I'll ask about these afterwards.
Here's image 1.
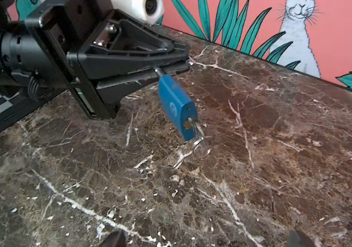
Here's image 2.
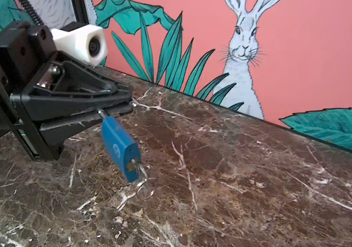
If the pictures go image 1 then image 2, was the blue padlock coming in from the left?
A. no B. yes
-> A. no
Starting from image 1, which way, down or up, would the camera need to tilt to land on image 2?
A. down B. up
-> B. up
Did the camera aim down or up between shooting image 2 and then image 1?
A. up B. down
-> B. down
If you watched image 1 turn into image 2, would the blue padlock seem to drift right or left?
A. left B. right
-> A. left
